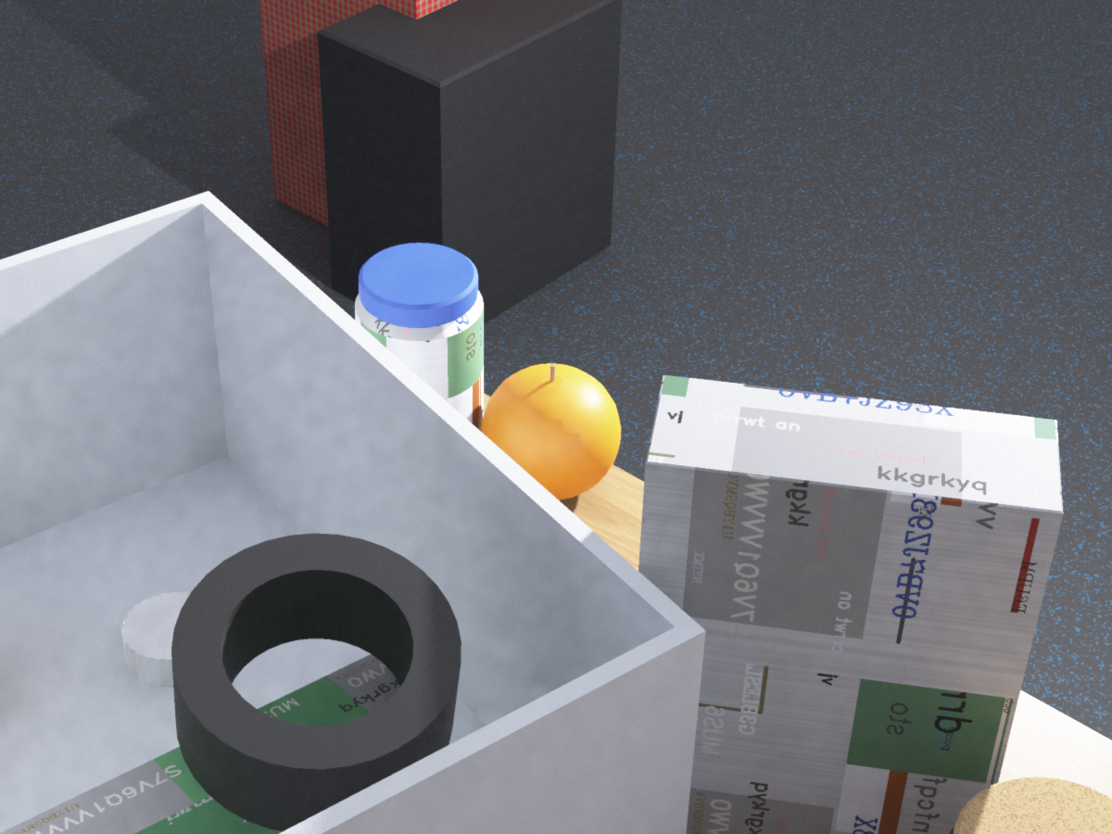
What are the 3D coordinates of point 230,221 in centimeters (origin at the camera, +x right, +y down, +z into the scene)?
(-16.5, -10.0, 97.9)

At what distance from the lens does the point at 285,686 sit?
3.125 feet

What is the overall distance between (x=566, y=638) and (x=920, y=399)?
1.552 meters

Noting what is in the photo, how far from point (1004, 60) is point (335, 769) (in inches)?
99.26

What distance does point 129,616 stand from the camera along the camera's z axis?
0.961 m

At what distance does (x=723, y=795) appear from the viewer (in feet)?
2.805

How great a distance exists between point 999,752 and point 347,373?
346mm

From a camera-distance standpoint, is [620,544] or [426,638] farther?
[620,544]

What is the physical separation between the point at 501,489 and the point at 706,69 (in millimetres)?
2236

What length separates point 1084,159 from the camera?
2783mm

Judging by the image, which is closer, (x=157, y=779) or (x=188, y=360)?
(x=157, y=779)

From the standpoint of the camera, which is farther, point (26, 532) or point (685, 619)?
point (26, 532)

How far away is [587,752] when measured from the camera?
74.4 cm

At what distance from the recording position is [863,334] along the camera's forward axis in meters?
2.424

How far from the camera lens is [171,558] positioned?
40.35 inches

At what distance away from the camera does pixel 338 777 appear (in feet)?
2.412

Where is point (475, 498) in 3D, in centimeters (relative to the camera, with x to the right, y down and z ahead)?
(-3.6, 3.6, 85.5)
